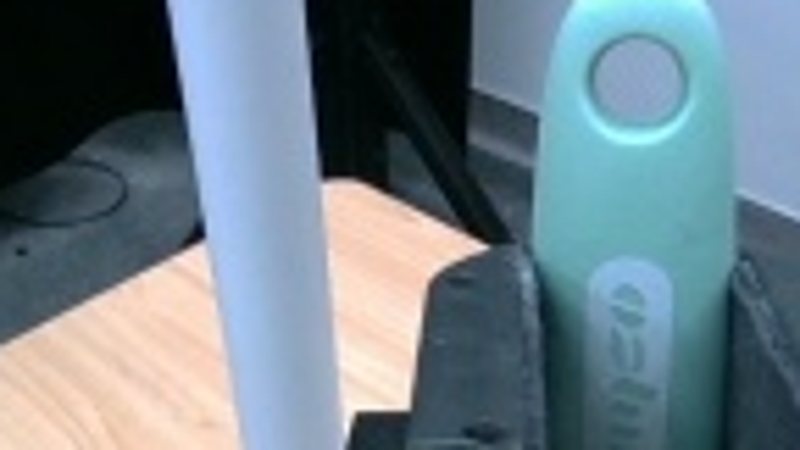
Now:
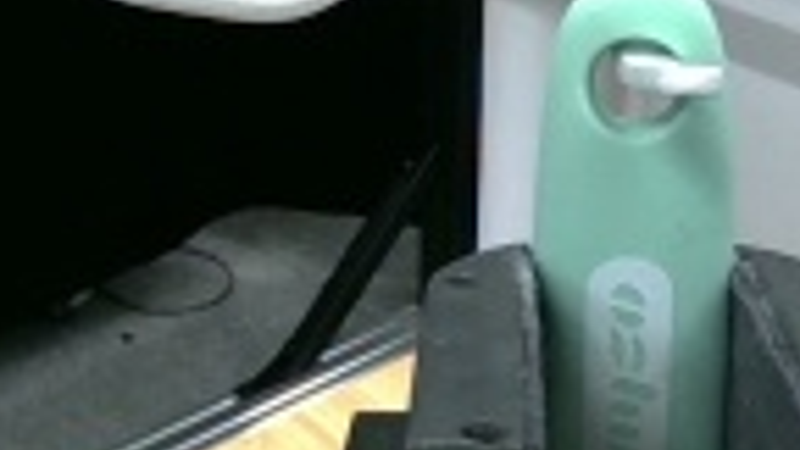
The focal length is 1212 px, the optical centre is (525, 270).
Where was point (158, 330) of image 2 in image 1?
[53, 242]
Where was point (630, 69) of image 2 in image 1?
moved
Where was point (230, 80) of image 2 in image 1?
out of view
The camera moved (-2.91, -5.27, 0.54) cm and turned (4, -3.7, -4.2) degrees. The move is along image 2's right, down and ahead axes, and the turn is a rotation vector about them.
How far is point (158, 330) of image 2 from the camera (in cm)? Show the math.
In image 1: (53, 242)
Lens distortion: small
Without the rotation = (53, 242) rotated by (-4, 3.7, 4.2) degrees = (141, 295)
Shift in y = 295 - 330 = -35 px
Pixels from centre = 295 - 270 = 25 px
Depth = (focal length · move down - pixels from centre · move ahead) / shift = (1212 · (-5.27) - 25 · 0.54) / (-35) = (-6387.24 - 13.5) / (-35) = -6400.74 / (-35) = 182.9 cm
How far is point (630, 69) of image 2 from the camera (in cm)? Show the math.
In image 1: it moved, so can't triangulate
Depth ≈ 9.1 cm
